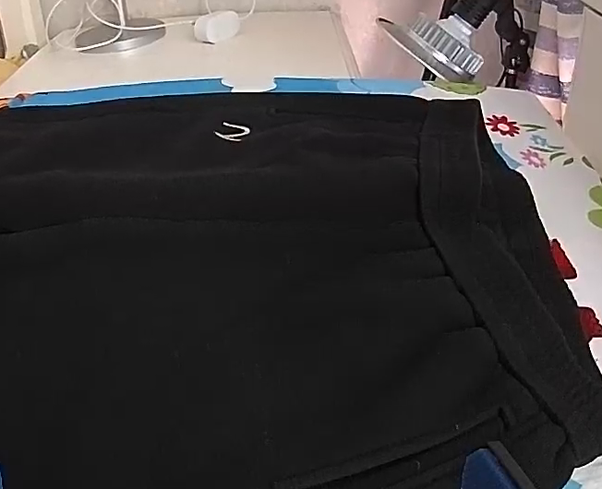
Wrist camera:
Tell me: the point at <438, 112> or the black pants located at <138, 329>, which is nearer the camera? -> the black pants located at <138, 329>
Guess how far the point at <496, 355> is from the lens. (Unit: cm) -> 27.6cm
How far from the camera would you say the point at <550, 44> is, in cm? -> 59.9cm
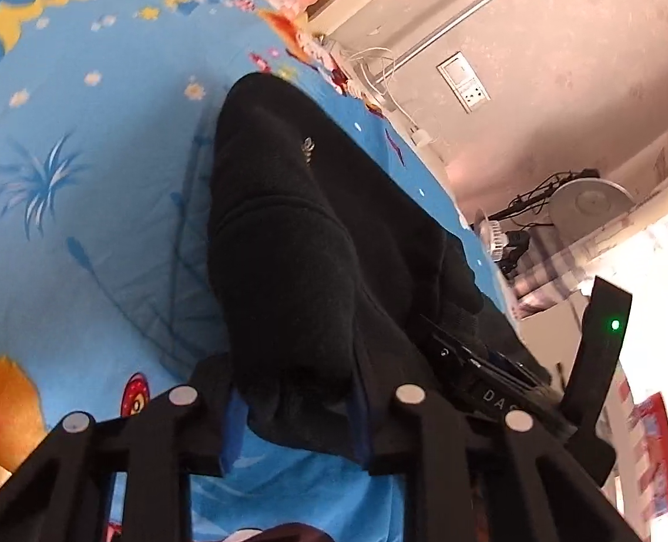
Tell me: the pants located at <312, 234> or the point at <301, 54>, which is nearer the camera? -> the pants located at <312, 234>
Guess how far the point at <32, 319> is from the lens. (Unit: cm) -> 9.0cm
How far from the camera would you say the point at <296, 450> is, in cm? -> 15.5cm
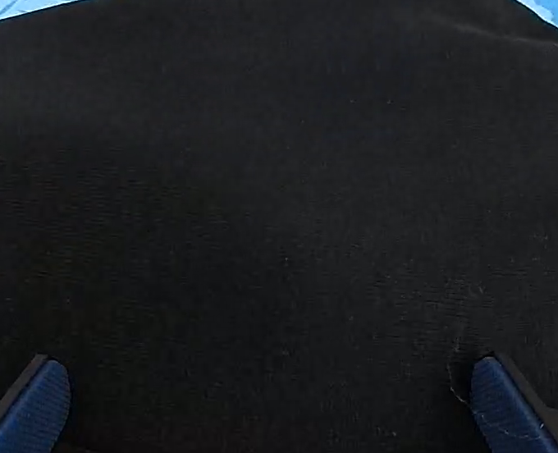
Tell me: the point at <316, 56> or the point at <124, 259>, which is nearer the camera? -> the point at <124, 259>
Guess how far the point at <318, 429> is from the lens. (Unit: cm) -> 10.3cm
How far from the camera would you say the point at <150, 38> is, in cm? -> 19.4cm
